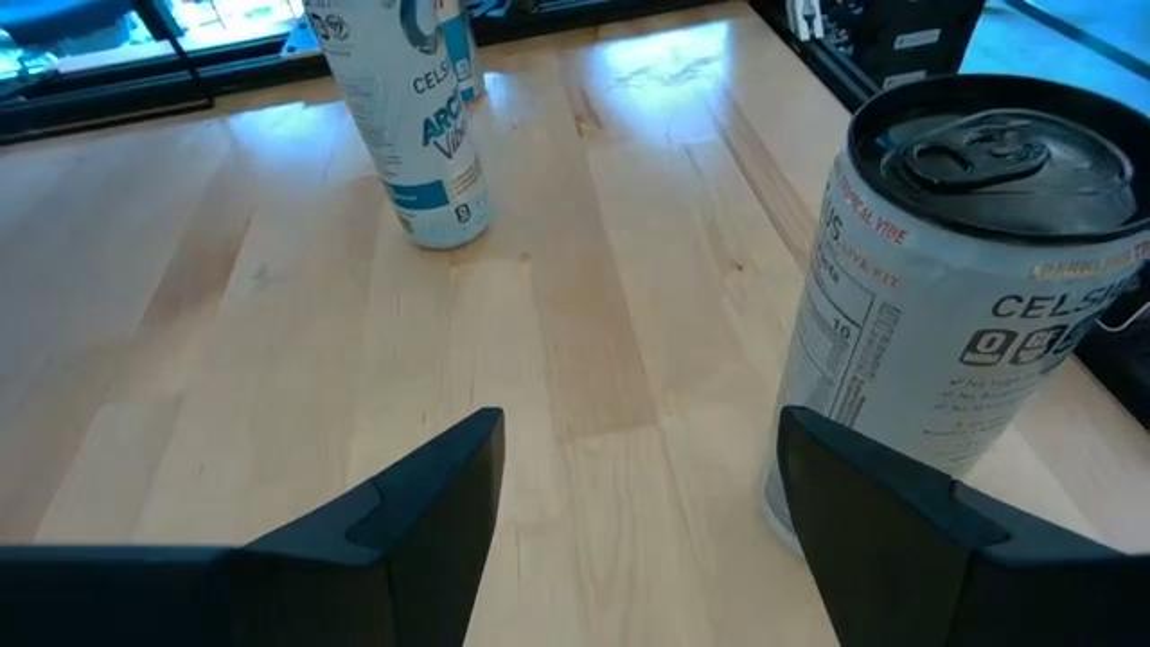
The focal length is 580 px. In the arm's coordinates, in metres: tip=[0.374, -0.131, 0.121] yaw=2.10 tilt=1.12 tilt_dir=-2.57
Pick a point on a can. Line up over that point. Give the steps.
Can: pixel (381, 35)
Spot straight below the gripper: (646, 636)
Gap right in the picture ≈ -0.096 m
Gap up in the picture ≈ 0.204 m
Picture right, in the arm's axes = (cos(yaw), sin(yaw)) = (cos(2.10), sin(2.10)) = (-0.505, 0.863)
Picture up, in the arm's axes = (-sin(yaw), cos(yaw)) = (-0.863, -0.505)
Move = gap right × picture right + gap up × picture up = -0.096 × (-0.505, 0.863) + 0.204 × (-0.863, -0.505) = (-0.128, -0.186) m
Target = tip + move = (0.374, -0.131) + (-0.128, -0.186) = (0.246, -0.317) m
Length of the move = √((-0.128)² + (-0.186)²) = 0.226 m
Lined up before moving (within 0.02 m)? 0.226 ≥ 0.02, so no
